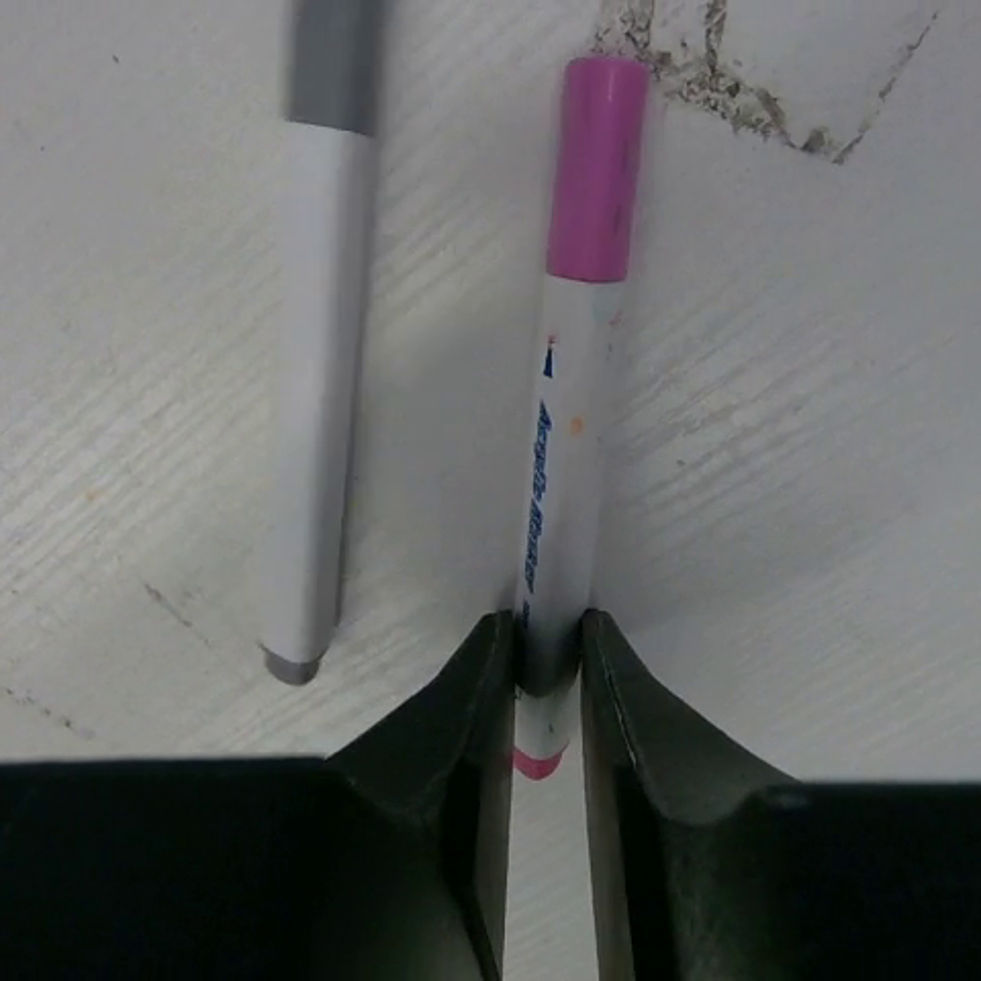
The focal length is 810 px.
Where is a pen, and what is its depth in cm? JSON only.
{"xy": [561, 471], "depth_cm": 13.1}
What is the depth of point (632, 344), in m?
0.135
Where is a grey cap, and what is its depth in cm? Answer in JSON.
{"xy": [334, 66], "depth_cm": 11.6}
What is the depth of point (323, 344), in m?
0.132
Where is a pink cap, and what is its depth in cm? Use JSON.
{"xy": [601, 164], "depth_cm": 11.5}
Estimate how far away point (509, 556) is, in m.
0.148
